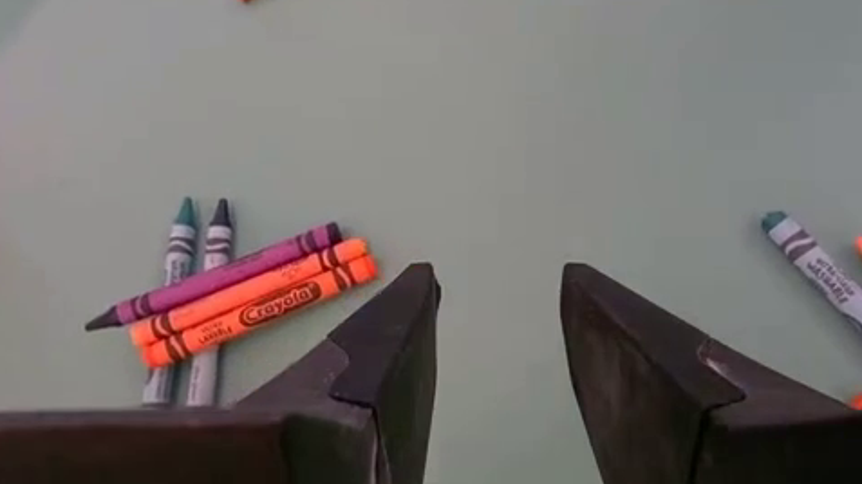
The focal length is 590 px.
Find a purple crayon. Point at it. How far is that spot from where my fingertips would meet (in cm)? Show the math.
Where the fingertips would meet: pixel (498, 293), depth ≈ 11.0 cm
Purple crayon: pixel (284, 251), depth ≈ 21.0 cm
Ahead = object depth - fingertip depth = 21.0 - 11.0 = 10.0 cm
Right of the fingertips ≈ -6.7 cm
Down from the fingertips ≈ 0.3 cm
Total distance = √(ahead² + right² + down²) = √(10.0² + (-6.7)² + 0.3²) = 12.0 cm
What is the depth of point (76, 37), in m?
0.303
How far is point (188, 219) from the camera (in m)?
0.229
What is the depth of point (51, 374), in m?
0.217
